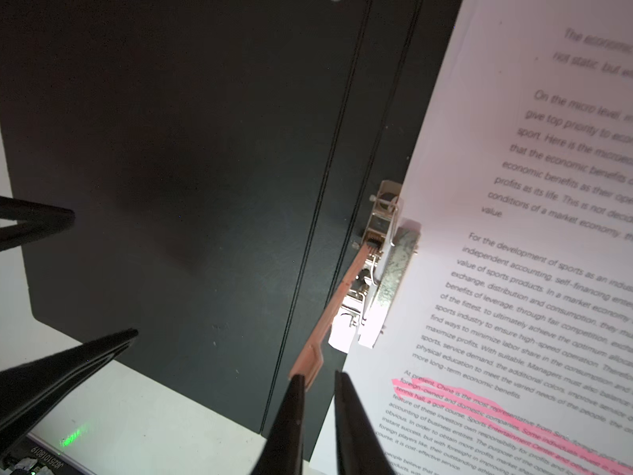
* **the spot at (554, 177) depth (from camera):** 110 millimeters
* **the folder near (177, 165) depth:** 157 millimeters
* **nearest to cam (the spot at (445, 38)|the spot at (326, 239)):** the spot at (445, 38)
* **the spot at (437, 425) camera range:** 164 millimeters
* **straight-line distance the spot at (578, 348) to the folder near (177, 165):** 229 millimeters
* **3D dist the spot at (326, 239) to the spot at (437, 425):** 129 millimeters
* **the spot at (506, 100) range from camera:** 107 millimeters
